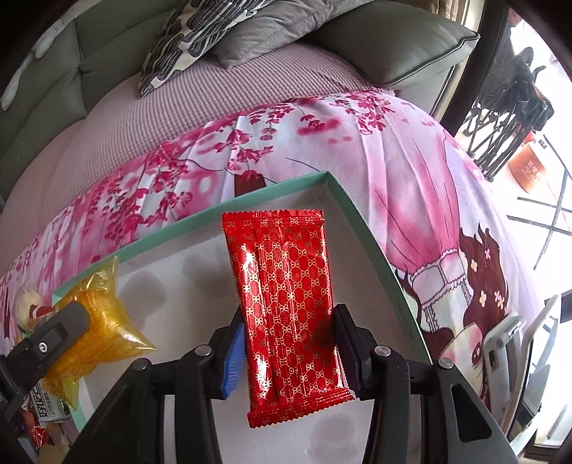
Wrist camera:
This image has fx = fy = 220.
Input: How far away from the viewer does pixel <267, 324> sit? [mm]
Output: 98 mm
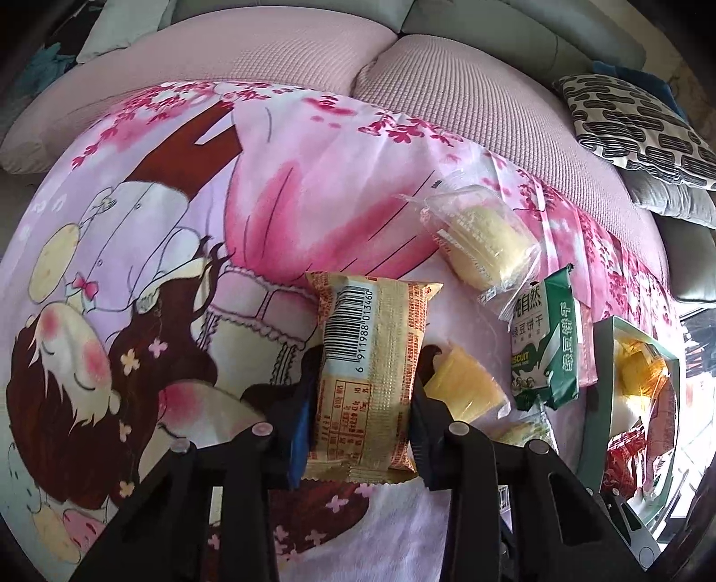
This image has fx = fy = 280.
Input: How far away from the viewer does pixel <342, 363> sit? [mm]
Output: 95 mm
